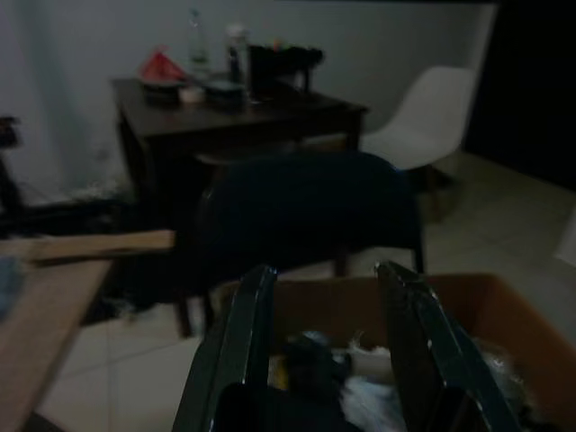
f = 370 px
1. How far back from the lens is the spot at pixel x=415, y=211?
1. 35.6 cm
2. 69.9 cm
2
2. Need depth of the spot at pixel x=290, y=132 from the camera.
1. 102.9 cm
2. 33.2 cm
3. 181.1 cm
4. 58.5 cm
1
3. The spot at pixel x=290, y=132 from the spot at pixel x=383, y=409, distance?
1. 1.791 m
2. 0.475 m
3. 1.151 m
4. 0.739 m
4
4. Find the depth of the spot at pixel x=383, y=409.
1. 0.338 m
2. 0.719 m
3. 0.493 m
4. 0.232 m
3
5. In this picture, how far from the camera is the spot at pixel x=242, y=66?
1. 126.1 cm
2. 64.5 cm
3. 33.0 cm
1
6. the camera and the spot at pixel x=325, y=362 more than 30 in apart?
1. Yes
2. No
2
